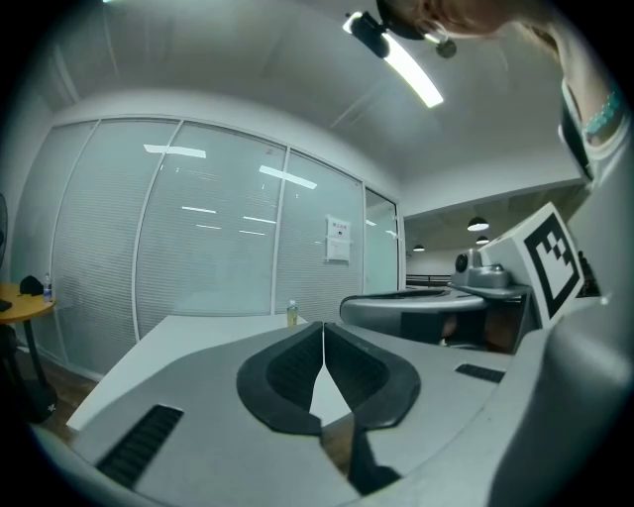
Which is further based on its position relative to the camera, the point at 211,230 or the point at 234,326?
the point at 211,230

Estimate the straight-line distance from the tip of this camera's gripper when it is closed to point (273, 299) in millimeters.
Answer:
1171

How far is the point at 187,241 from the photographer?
85.6 centimetres

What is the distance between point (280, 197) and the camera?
1.274m

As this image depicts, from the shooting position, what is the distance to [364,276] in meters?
1.718

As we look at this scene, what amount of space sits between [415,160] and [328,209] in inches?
83.90

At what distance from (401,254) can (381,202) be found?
35.29 inches

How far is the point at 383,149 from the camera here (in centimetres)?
225.8

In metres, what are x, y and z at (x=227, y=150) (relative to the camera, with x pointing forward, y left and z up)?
(1.021, 0.791, 0.878)

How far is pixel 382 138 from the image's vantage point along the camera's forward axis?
216.8 centimetres

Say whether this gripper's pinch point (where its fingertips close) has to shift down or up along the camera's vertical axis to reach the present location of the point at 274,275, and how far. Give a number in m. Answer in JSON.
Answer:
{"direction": "down", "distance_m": 0.145}

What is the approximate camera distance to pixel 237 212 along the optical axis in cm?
106.9

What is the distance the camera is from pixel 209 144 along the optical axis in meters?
0.933

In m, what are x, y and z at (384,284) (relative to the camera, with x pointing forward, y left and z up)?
(1.967, -0.917, -0.463)

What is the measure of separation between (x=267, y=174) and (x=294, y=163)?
12.81 inches

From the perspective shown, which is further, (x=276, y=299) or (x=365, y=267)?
(x=365, y=267)

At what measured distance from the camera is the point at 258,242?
1.148 meters

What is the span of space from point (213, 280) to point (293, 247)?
0.701 meters

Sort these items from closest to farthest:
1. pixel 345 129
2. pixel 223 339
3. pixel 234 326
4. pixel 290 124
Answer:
pixel 223 339 < pixel 234 326 < pixel 290 124 < pixel 345 129

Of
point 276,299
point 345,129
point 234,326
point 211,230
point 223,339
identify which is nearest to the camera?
point 223,339

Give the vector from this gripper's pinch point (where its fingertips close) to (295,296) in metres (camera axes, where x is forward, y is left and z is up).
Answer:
(1.166, 0.215, -0.343)

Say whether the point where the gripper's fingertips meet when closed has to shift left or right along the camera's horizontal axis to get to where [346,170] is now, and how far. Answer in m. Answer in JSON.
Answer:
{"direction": "right", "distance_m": 0.325}

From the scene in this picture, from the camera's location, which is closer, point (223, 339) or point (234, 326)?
point (223, 339)

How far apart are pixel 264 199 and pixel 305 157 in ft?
2.263

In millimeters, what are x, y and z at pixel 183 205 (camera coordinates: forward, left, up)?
(841, 985, 337)

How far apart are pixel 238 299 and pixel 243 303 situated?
0.162 ft

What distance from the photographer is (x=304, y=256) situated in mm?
1358
